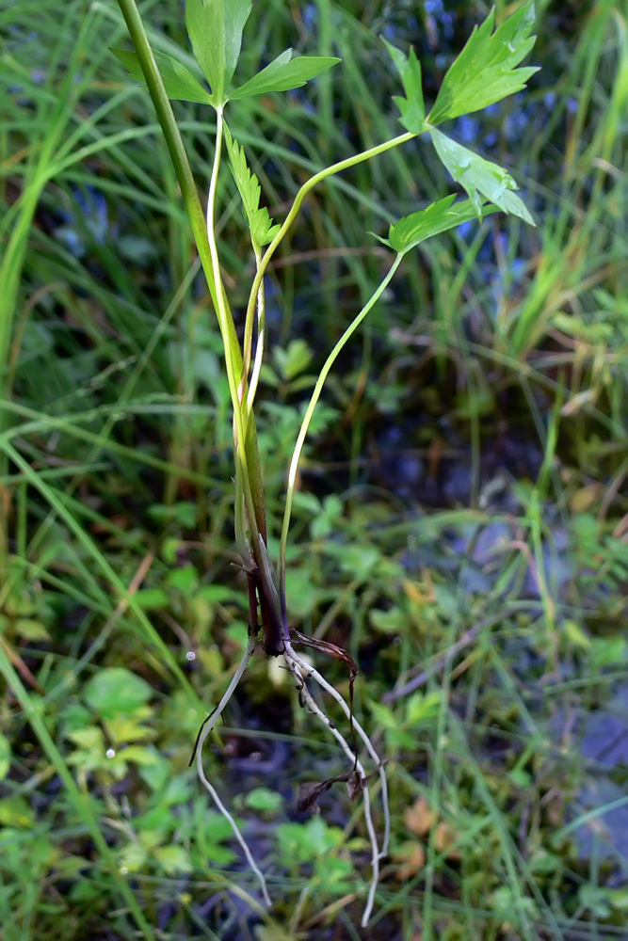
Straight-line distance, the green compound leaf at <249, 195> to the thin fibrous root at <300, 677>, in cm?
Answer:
around 18.6 centimeters
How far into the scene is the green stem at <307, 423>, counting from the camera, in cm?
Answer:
around 30.1 centimeters
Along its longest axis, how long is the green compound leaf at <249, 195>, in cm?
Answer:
around 4.5 centimeters
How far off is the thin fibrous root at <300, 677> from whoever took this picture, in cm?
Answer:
around 32.7 centimeters
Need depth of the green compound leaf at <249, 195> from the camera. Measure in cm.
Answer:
around 28.8 centimeters
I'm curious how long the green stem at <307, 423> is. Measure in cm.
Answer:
around 13.6 centimeters
